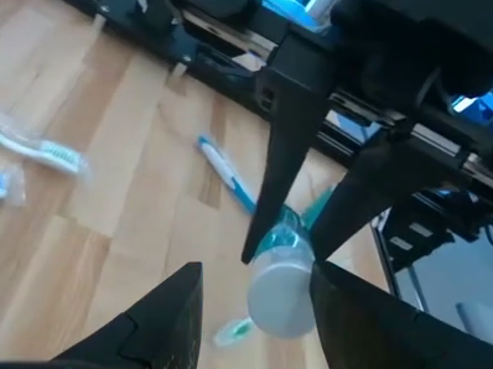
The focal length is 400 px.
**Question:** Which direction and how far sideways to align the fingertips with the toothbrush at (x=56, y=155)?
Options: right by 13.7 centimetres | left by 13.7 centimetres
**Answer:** left by 13.7 centimetres

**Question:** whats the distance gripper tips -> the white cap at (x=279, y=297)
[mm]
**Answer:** 10 millimetres.

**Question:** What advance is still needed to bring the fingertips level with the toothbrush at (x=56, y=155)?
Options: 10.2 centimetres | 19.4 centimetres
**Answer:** 19.4 centimetres

